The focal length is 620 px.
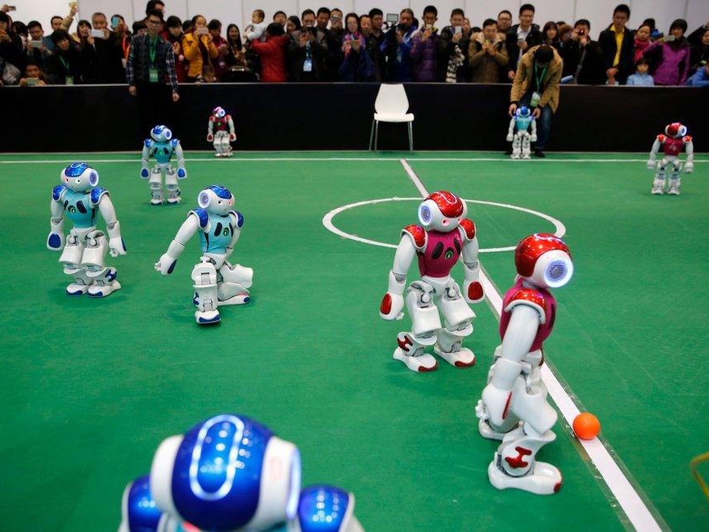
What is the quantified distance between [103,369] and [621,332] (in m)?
3.78

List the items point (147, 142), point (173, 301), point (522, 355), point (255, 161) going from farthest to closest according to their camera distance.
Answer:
1. point (255, 161)
2. point (147, 142)
3. point (173, 301)
4. point (522, 355)

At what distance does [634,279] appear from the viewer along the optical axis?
5.84 m

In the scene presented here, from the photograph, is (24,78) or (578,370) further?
(24,78)

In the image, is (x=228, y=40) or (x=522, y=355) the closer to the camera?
(x=522, y=355)

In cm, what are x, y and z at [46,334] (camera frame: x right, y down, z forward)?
(-233, 52, 461)

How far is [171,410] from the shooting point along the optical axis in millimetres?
3649

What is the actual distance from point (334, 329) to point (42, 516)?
2436 millimetres

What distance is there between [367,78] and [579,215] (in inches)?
264

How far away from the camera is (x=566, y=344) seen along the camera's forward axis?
4.57 metres

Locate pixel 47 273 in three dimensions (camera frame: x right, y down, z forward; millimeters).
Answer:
(-2967, 75, 5886)

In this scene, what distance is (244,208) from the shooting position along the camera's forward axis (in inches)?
328

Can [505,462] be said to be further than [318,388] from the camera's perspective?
No

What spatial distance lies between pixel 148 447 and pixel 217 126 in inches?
392

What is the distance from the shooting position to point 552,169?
446 inches

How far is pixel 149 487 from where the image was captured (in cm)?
174

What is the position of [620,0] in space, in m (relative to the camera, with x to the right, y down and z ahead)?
(7.60, -7.60, 17.92)

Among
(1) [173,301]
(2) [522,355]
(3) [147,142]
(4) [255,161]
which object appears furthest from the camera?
(4) [255,161]

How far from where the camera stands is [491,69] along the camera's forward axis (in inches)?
515

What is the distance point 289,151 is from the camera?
1333cm

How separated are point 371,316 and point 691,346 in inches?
92.5

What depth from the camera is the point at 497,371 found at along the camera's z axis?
2.85 meters

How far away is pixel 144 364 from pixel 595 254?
467 centimetres
